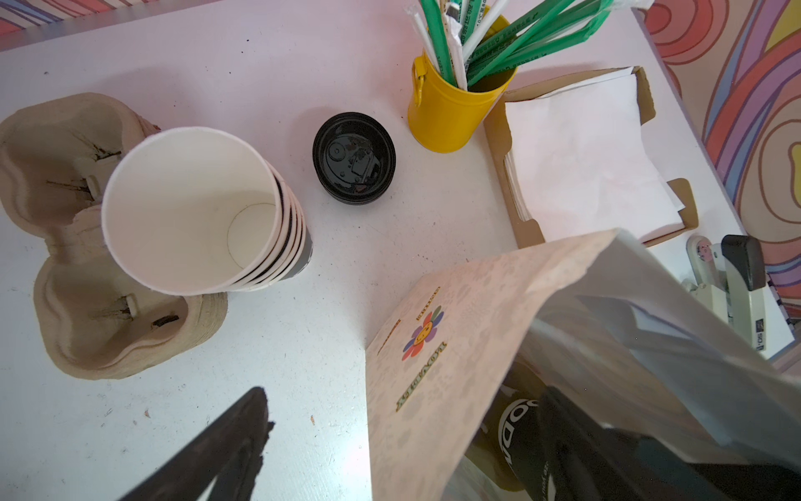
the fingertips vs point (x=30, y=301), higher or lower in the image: lower
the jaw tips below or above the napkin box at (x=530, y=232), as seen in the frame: below
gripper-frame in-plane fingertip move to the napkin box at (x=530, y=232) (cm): right 15.4; down 5.0
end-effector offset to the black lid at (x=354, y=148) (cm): left 5.4; up 3.6; forward 27.6
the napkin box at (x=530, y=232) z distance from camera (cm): 33.7
